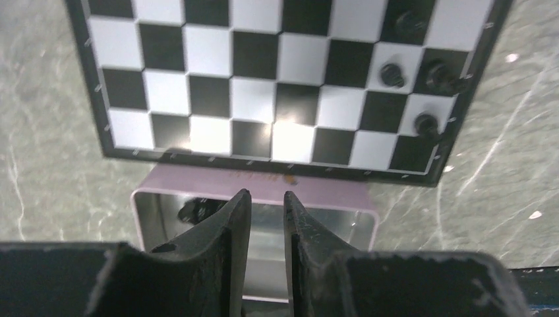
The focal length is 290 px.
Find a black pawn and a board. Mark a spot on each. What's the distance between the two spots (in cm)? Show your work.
Black pawn: at (393, 79), depth ≈ 19.4 cm
Board: at (278, 86), depth ≈ 20.3 cm
Gap in the image plane ≈ 7.9 cm
Depth gap = 20.3 − 19.4 = 0.9 cm
Distance = √(gap in the image plane² + depth gap²) = √(7.9² + 0.9²) = 8.0 cm
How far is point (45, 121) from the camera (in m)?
0.24
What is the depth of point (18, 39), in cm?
21.1
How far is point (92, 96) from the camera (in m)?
0.21
